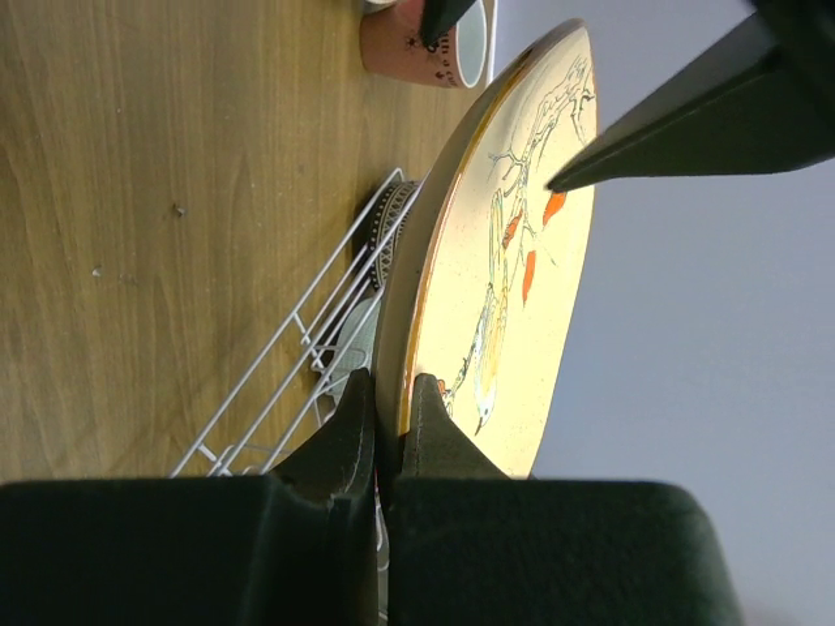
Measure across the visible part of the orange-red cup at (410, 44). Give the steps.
Real size ≈ 10.3 cm
Edge pixels: (360, 44), (485, 44)
Apparent size = 485 - 360 = 125 px
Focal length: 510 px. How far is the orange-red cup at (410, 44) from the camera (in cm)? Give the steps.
Depth = focal length × real size / apparent size = 510 × 10.3 / 125 = 42.0 cm
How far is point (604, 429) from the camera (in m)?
0.760
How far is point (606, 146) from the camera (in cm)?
13.3
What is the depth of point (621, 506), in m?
0.032
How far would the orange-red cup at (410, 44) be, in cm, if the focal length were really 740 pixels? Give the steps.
Depth = focal length × real size / apparent size = 740 × 10.3 / 125 = 61.0 cm
